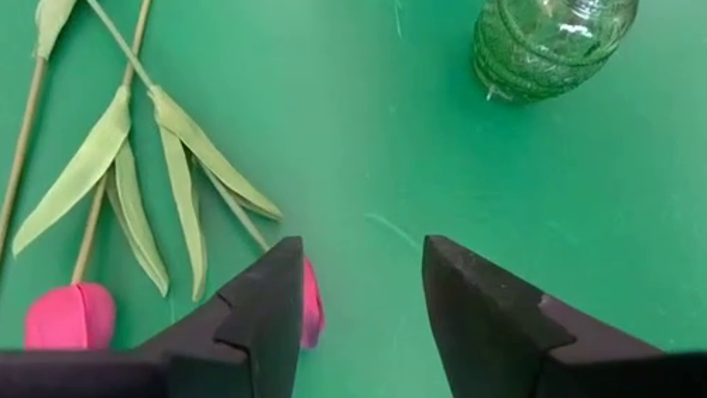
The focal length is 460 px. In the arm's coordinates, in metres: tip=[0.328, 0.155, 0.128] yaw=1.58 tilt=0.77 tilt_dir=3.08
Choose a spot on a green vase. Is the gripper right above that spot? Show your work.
Green vase: pixel (559, 13)
Spot straight below the gripper: (323, 316)
Error right in the image ≈ 0.114 m
Error up in the image ≈ 0.141 m
Image right, in the arm's axes = (cos(yaw), sin(yaw)) = (cos(1.58), sin(1.58)) = (-0.009, 1.000)
Image up, in the arm's axes = (-sin(yaw), cos(yaw)) = (-1.000, -0.009)
Move = error right · image right + error up · image up = 0.114 · (-0.009, 1.000) + 0.141 · (-1.000, -0.009) = (-0.142, 0.113) m
New position = tip + move = (0.328, 0.155) + (-0.142, 0.113) = (0.186, 0.268) m
Distance to move = √((-0.142)² + 0.113²) = 0.181 m
Lined up (within 0.02 m)? 0.181 ≥ 0.02, so no
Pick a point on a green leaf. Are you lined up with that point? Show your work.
Green leaf: pixel (91, 161)
Spot straight below the gripper: (323, 316)
Error right in the image ≈ -0.117 m
Error up in the image ≈ 0.073 m
Image right, in the arm's axes = (cos(yaw), sin(yaw)) = (cos(1.58), sin(1.58)) = (-0.009, 1.000)
Image up, in the arm's axes = (-sin(yaw), cos(yaw)) = (-1.000, -0.009)
Move = error right · image right + error up · image up = -0.117 · (-0.009, 1.000) + 0.073 · (-1.000, -0.009) = (-0.072, -0.118) m
New position = tip + move = (0.328, 0.155) + (-0.072, -0.118) = (0.256, 0.037) m
Distance to move = √((-0.072)² + (-0.118)²) = 0.138 m
Lined up (within 0.02 m)? 0.138 ≥ 0.02, so no
